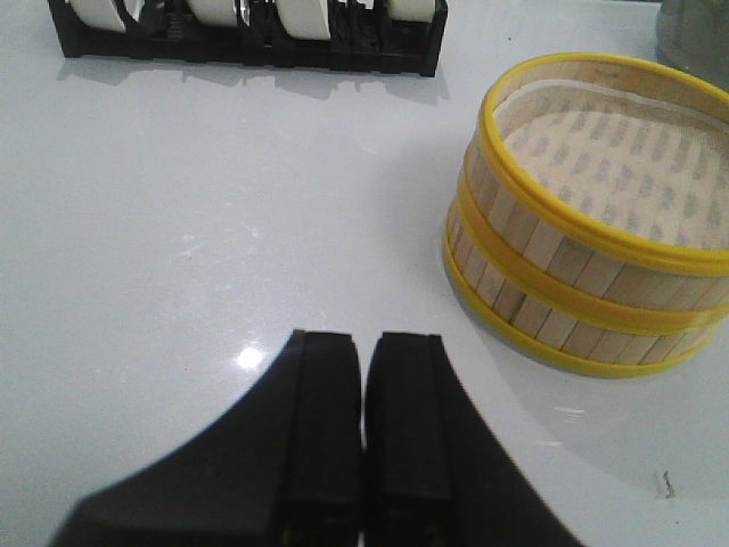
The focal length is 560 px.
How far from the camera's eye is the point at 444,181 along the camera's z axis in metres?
0.53

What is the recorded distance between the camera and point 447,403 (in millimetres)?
91

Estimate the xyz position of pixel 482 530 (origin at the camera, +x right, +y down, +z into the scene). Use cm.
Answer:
(1.4, 3.3, 6.7)

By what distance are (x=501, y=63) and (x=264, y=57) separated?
0.938 ft

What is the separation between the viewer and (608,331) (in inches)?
14.22

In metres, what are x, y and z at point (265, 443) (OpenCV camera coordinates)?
(-0.014, 0.027, 0.077)

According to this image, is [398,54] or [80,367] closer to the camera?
[80,367]

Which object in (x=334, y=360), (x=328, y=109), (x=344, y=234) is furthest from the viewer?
(x=328, y=109)

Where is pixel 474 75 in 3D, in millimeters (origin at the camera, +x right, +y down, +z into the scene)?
(128, -202, 658)

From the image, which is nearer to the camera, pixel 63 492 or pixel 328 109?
pixel 63 492

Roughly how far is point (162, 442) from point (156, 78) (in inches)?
15.73

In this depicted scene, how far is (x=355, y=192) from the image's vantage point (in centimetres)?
50.3

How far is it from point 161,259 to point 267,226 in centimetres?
8.6

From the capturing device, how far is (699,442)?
0.37 metres

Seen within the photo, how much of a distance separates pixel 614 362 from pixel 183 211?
349mm

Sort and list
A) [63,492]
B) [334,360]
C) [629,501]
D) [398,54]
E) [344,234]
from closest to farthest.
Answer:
[334,360] → [63,492] → [629,501] → [344,234] → [398,54]

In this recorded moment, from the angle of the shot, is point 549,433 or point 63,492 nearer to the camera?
point 63,492

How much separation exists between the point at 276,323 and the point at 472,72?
41.8 centimetres

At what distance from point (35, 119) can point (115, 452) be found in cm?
34.9

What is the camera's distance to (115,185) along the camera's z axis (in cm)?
47.6

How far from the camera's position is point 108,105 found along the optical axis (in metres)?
0.55

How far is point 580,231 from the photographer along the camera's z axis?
0.32 metres

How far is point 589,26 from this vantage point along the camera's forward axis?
0.78 meters
